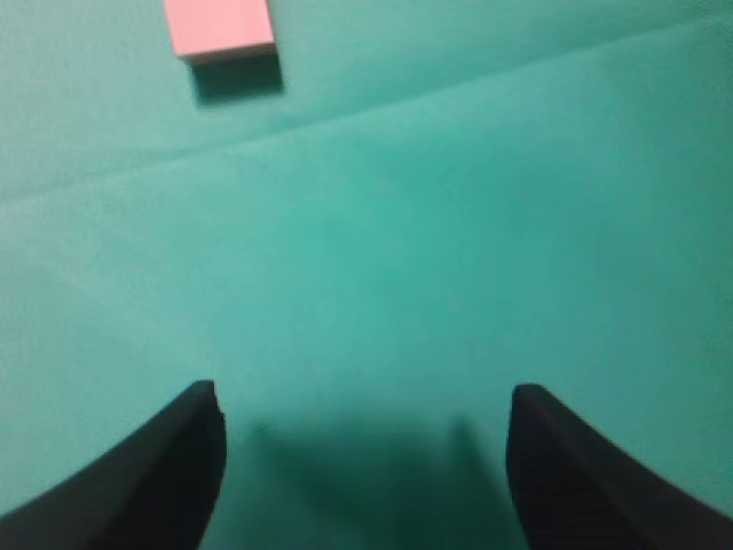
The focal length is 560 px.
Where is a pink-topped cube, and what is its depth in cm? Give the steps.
Pixel: (210, 29)
Opposite edges: (171, 33), (270, 19)
Size in pixels = sqrt((270 - 171)^2 + (33 - 19)^2) = 100 px
Actual size: about 2.7 cm
Depth = focal length * actual size / size in pixels = 560 * 2.7 / 100 = 15.1 cm
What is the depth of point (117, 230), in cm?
19.3
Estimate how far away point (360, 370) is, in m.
0.214
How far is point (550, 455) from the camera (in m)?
0.087
